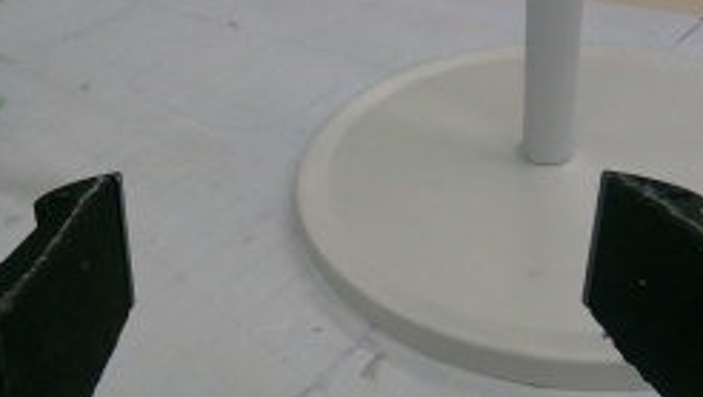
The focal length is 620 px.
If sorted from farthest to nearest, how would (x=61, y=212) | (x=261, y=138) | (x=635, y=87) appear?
(x=261, y=138), (x=635, y=87), (x=61, y=212)

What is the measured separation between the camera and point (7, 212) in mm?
296

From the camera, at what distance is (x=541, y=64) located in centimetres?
23.0

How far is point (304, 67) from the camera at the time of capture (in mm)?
381

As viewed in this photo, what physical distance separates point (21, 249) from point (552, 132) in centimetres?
21.0

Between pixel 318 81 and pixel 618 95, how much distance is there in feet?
0.521

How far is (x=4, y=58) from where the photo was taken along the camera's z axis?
0.475m

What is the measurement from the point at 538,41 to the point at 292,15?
0.866 feet

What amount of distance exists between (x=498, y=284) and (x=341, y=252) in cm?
5.5

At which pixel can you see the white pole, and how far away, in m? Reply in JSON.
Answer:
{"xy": [552, 1], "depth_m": 0.215}

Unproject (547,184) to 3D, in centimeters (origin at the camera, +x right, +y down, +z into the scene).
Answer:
(7.4, -0.6, 24.4)

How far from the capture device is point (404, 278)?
212 mm

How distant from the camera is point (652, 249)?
9.1 cm

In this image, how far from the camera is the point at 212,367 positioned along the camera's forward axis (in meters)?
0.206

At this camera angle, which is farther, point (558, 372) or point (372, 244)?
point (372, 244)

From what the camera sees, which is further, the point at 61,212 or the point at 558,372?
the point at 558,372

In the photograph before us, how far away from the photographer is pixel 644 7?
14.97 inches

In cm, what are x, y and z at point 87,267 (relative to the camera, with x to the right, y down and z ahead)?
(-3.7, 1.0, 8.4)
